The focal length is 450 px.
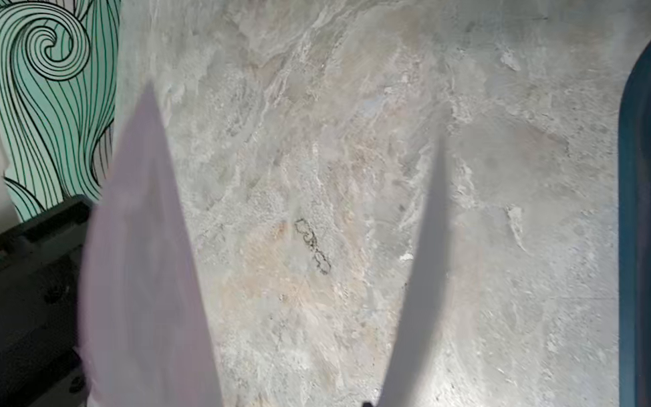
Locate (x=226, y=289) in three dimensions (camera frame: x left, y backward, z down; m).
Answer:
(0.106, -0.478, 0.084)

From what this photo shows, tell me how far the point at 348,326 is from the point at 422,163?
136mm

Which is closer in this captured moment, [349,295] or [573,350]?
[573,350]

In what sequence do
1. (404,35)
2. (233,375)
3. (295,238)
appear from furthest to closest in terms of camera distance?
1. (233,375)
2. (295,238)
3. (404,35)

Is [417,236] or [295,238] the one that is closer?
[417,236]

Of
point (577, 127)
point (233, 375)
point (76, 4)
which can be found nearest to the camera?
point (577, 127)

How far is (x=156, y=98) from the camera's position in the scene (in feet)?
1.901

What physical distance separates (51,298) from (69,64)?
0.706 m

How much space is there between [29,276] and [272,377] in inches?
12.99

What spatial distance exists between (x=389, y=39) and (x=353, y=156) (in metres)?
0.085

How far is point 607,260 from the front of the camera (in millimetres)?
252

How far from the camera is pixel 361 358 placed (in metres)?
0.362

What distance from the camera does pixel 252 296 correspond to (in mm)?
448

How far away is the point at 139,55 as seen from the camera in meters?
0.614

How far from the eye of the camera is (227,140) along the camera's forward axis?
46.7cm

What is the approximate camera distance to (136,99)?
62.5 centimetres

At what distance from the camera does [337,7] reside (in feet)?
1.176

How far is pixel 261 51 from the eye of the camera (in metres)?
0.422

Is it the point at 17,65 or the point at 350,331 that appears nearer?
the point at 350,331

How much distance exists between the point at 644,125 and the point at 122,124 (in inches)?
25.79

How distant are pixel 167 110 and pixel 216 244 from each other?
0.188 m

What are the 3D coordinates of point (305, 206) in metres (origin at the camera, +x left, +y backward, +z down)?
(0.018, -0.393, 0.002)

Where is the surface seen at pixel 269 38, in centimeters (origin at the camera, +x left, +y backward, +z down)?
(5.4, -41.4, -14.6)
